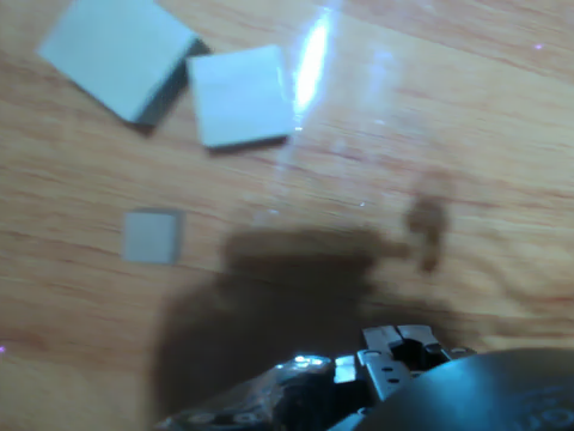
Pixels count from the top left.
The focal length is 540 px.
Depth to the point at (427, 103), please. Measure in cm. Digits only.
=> 34.7
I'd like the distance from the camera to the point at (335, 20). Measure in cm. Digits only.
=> 34.1
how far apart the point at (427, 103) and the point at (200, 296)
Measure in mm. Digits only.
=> 195
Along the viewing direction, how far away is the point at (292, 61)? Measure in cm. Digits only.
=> 34.4
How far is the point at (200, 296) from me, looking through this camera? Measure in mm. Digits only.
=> 363
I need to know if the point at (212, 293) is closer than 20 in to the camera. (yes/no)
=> yes
